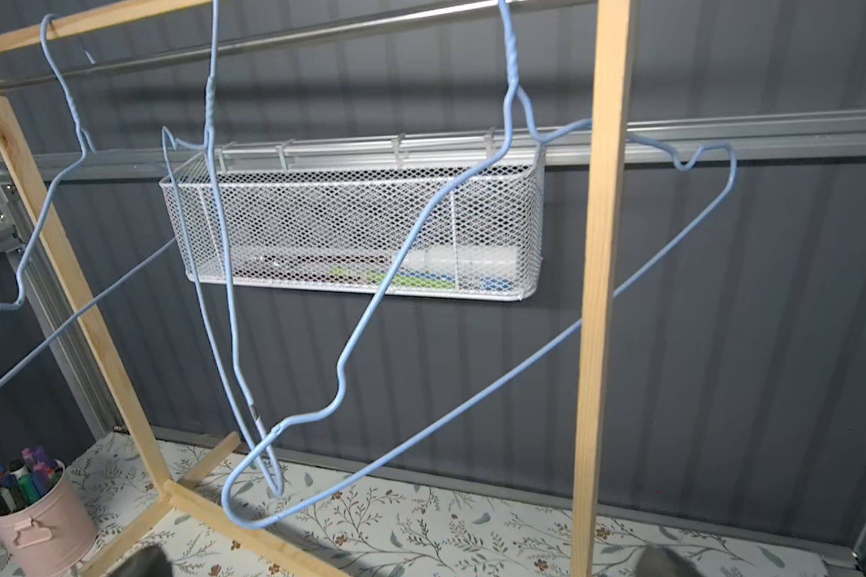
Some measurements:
Question: alignment move for the wooden rack located at (604, 256)?
Answer: Move 9.1cm to the right and 0.6cm up.

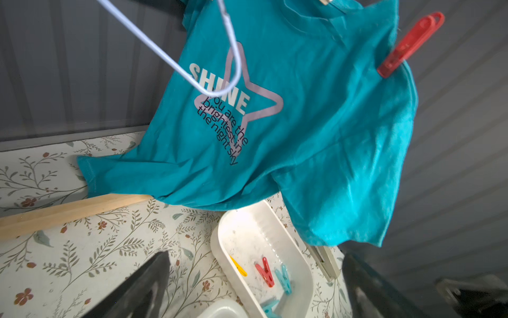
Question: alignment move for the red clothespin located at (409, 45)?
Answer: Move 14.5cm to the right and 10.1cm up.

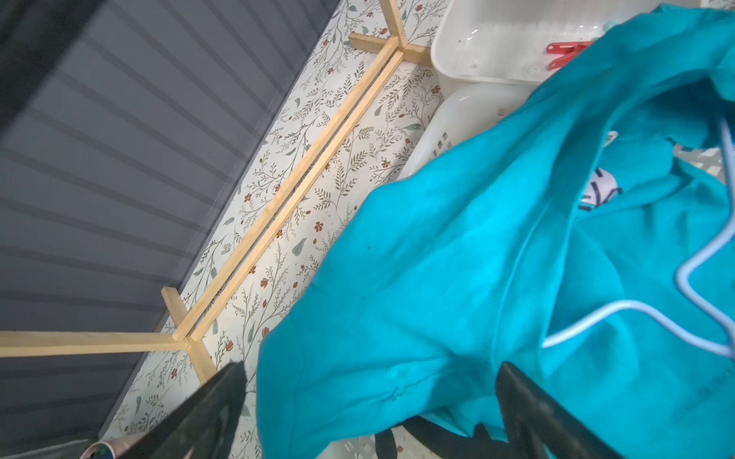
Question: alignment move for the teal t-shirt located at (456, 259)?
Answer: Move 4.5cm to the right and 1.6cm up.

